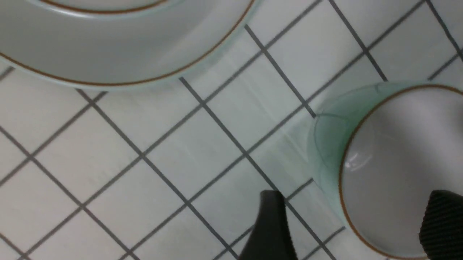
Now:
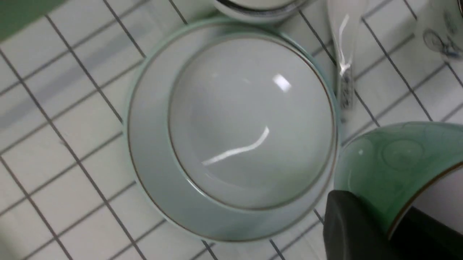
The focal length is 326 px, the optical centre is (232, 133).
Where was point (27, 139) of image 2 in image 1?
out of view
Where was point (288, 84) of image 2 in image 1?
out of view
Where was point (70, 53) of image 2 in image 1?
out of view
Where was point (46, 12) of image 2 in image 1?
out of view
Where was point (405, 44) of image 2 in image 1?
out of view
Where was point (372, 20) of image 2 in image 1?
out of view
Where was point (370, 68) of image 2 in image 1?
out of view
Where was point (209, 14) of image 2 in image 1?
out of view
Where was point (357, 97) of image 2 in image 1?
out of view
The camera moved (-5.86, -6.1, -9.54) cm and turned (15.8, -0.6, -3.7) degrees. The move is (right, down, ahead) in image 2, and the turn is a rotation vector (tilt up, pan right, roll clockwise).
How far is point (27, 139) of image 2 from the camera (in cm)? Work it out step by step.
In image 1: out of view, so can't triangulate
Depth ~ 26.0 cm
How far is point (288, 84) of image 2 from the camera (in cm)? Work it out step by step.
In image 1: out of view, so can't triangulate
Depth ~ 27.8 cm
